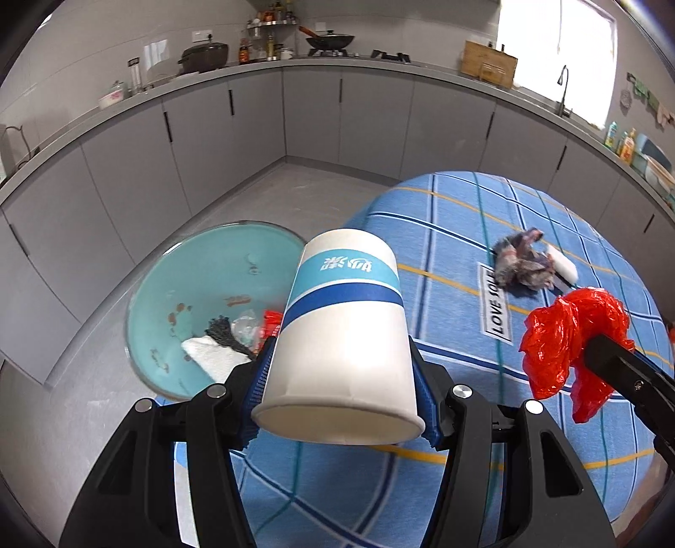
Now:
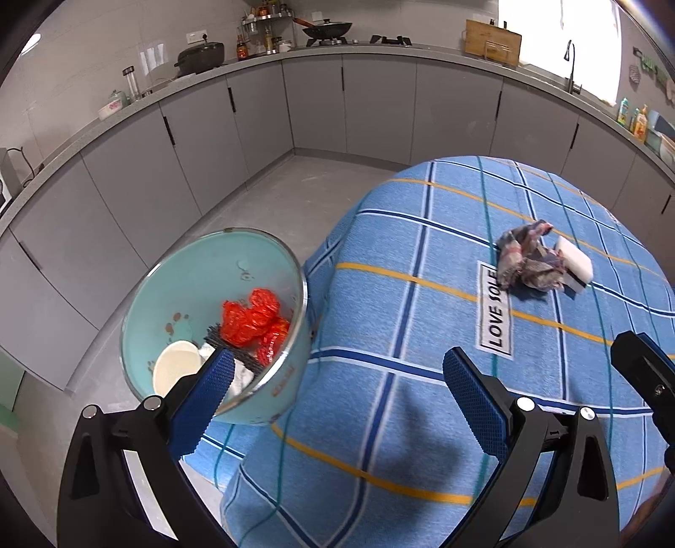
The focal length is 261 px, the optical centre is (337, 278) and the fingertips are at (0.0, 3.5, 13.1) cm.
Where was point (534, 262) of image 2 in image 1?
[528, 262]
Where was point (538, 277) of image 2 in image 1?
[531, 275]
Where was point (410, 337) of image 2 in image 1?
[427, 321]
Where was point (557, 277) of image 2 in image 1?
[548, 276]
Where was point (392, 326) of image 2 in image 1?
[411, 312]
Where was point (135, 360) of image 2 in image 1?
[140, 347]
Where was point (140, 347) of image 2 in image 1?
[144, 335]
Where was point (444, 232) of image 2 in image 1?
[447, 235]
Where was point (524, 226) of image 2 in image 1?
[517, 233]
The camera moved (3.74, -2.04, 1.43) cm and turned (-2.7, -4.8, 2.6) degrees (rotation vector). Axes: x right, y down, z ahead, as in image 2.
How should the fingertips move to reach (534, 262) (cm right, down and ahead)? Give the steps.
Same point in image 1: (528, 262)
Lens distortion: too large to triangulate
Depth: about 17.5 cm
Right of the camera: about 16.7 cm
Down from the camera: about -1.4 cm
From the fingertips = (right, down, depth) - fingertips = (16.7, -1.4, 17.5) - (0.0, 3.5, 13.1) = (16.7, -4.9, 4.4) cm
Would closing now pinch that exact spot? no
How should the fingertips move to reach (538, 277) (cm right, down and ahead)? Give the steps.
Same point in image 1: (531, 275)
Lens distortion: too large to triangulate
Depth: about 17.7 cm
Right of the camera: about 17.4 cm
Down from the camera: about -0.1 cm
From the fingertips = (right, down, depth) - fingertips = (17.4, -0.1, 17.7) - (0.0, 3.5, 13.1) = (17.4, -3.6, 4.6) cm
Would closing now pinch that exact spot? no
